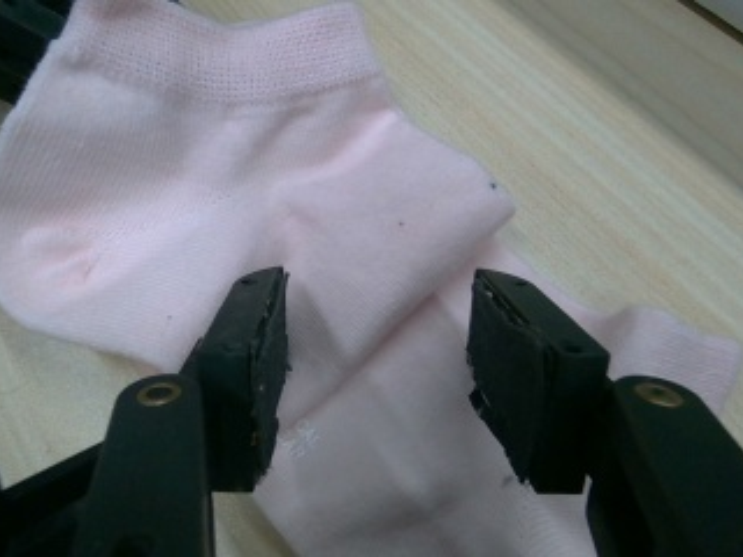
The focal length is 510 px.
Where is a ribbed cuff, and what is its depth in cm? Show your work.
Pixel: (147, 40)
Endpoints: (66, 49), (372, 53)
Span in pixels = √((372 - 66)² + (53 - 49)²) = 306 px
Actual span ≈ 5.7 cm
Distance from the camera = focal length × actual span / span in pixels = 510 × 5.7 / 306 = 9.5 cm
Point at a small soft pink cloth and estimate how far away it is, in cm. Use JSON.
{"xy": [212, 154], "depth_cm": 9.8}
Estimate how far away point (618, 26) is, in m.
0.148
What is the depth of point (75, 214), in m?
0.093
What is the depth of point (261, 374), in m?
0.072
